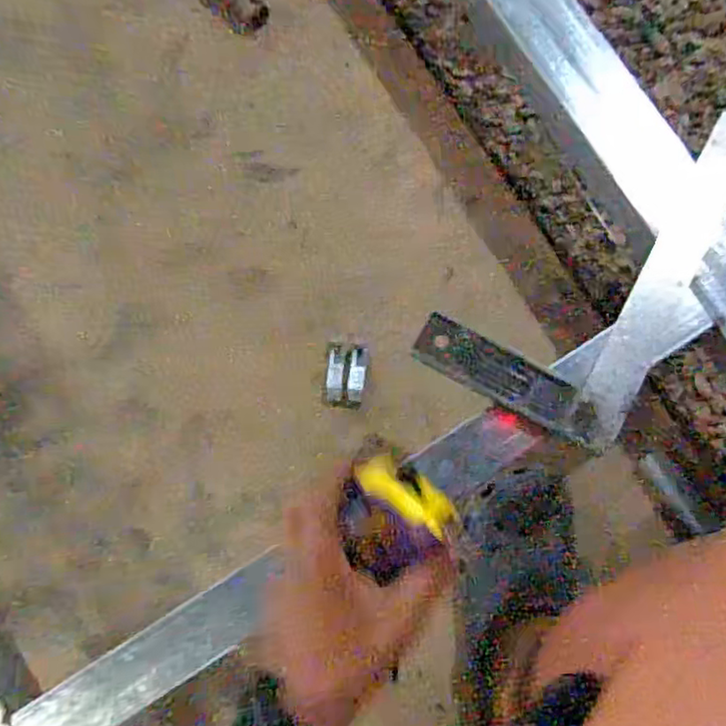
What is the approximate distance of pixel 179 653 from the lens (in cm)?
52.2

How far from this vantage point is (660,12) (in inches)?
31.11

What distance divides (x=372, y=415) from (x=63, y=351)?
1.005 feet

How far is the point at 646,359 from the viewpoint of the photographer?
1.701 feet

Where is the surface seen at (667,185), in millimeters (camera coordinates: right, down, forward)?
(279, -161, 550)

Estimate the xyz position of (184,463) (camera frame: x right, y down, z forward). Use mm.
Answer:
(-175, 107, 692)

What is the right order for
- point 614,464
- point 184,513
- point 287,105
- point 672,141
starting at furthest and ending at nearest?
point 287,105, point 184,513, point 672,141, point 614,464

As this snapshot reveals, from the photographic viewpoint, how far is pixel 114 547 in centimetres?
66.2

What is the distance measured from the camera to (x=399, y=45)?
0.779m

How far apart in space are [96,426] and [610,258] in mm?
590

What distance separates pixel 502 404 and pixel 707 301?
20.8 centimetres

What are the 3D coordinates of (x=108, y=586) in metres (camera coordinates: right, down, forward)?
(-0.233, 0.215, 0.646)

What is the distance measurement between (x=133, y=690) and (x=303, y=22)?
2.330 feet

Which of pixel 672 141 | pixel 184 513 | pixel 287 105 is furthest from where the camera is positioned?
pixel 287 105

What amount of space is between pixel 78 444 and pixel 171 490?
0.096 meters

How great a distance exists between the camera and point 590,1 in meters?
0.801

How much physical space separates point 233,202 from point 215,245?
5.3 cm

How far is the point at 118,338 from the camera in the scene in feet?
2.324

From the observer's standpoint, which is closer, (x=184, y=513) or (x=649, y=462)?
(x=649, y=462)

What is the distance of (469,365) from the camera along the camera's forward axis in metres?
0.529

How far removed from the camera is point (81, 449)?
26.82 inches

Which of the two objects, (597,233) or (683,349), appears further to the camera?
(597,233)

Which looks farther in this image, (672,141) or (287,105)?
(287,105)
